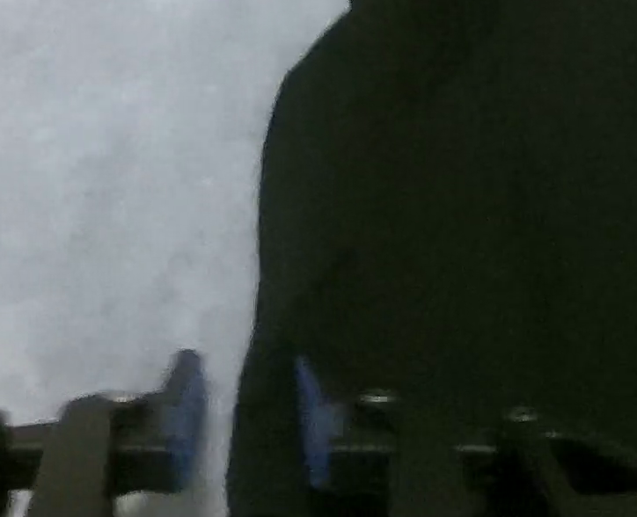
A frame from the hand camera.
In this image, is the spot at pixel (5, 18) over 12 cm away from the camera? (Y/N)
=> Y.
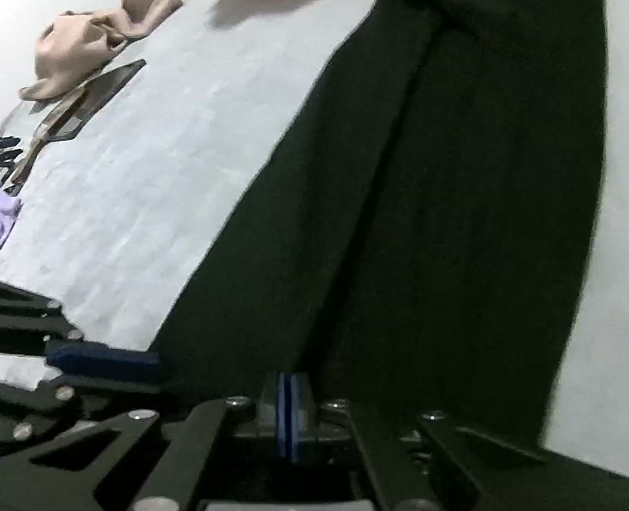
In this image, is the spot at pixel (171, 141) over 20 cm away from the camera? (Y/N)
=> Y.
